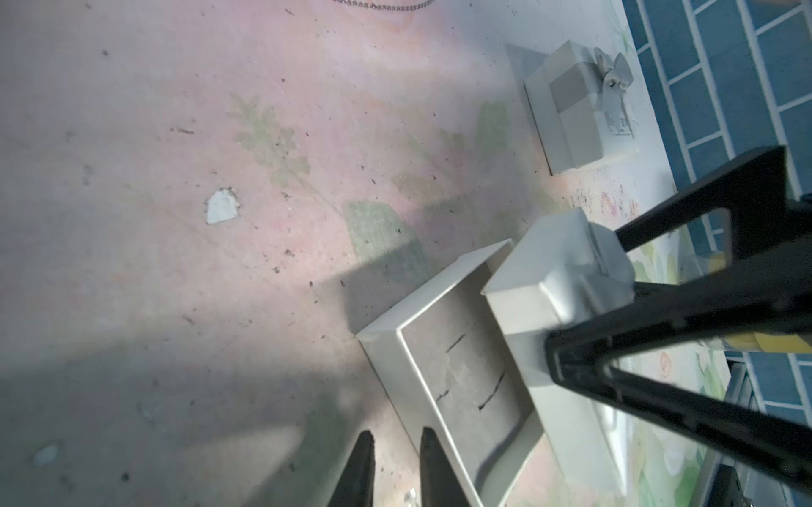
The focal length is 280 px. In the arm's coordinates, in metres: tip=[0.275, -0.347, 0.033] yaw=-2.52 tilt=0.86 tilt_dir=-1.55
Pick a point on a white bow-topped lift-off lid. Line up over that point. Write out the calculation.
White bow-topped lift-off lid: pixel (557, 281)
Where the gripper would land: (373, 421)
Error right in the image ≈ 0.031 m
Error up in the image ≈ 0.044 m
Image right, in the arm's axes = (cos(yaw), sin(yaw)) = (cos(-2.52), sin(-2.52)) = (-0.813, -0.582)
Image up, in the arm's axes = (-sin(yaw), cos(yaw)) = (0.582, -0.813)
Move = error right × image right + error up × image up = 0.031 × (-0.813, -0.582) + 0.044 × (0.582, -0.813) = (0.000, -0.054) m
Target = tip + move = (0.275, -0.347) + (0.000, -0.054) = (0.275, -0.401) m
Length of the move = √(0.000² + (-0.054)²) = 0.054 m
Lined up before moving (within 0.02 m)? 0.054 ≥ 0.02, so no
